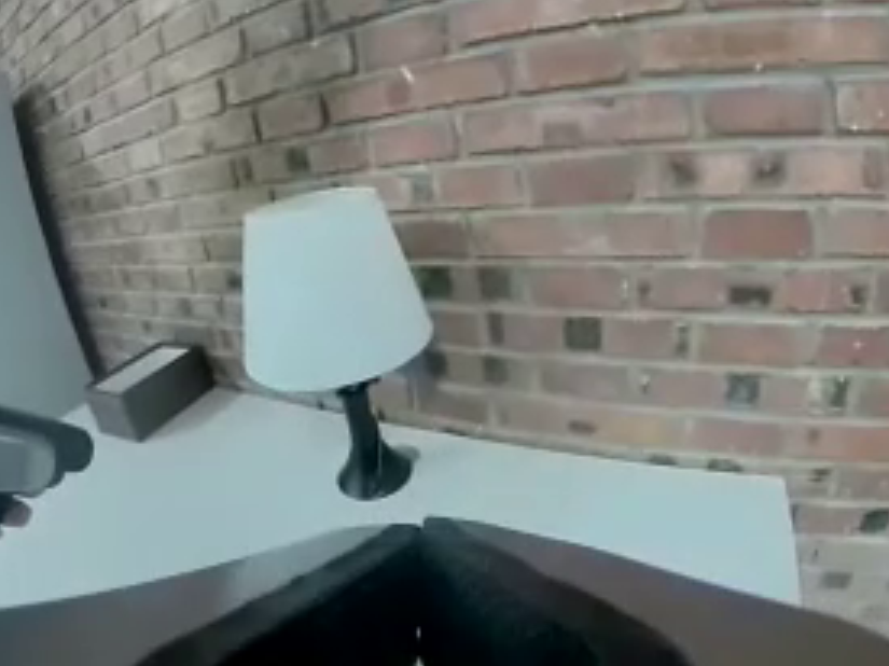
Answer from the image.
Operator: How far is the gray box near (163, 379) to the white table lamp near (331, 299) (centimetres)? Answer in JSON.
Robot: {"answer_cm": 53.0}
